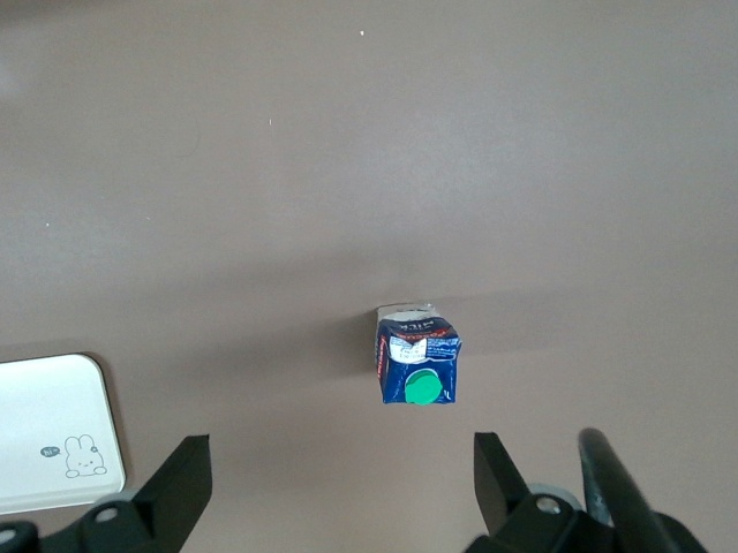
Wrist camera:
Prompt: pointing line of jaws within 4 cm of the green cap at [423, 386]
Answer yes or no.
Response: No

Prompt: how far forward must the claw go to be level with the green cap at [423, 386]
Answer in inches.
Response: Something like 9.1 in.

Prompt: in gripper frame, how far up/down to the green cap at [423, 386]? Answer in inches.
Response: It's 2.5 in down.

